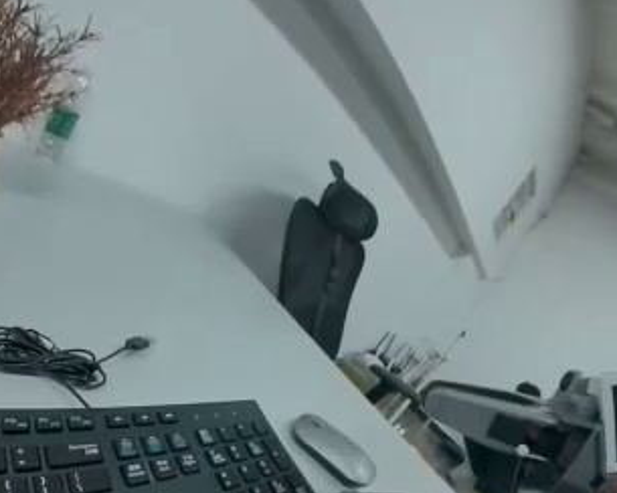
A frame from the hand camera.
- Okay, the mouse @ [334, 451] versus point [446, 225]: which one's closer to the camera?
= mouse @ [334, 451]
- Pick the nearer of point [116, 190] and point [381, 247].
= point [116, 190]
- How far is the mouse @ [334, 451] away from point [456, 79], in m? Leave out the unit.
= 1.296
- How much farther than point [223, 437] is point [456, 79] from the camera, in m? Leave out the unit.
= 0.878
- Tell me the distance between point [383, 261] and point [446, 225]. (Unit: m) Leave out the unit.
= 0.550
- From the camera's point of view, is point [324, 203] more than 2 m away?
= no
